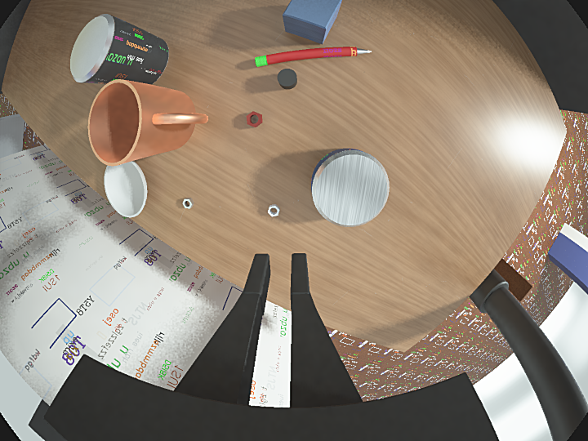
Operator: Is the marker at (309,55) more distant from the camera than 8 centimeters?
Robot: Yes
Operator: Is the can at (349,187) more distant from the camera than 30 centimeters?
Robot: No
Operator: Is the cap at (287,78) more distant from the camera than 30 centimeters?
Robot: No
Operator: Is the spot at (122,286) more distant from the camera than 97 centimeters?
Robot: No
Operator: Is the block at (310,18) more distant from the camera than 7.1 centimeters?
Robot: Yes
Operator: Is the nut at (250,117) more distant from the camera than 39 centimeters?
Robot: No
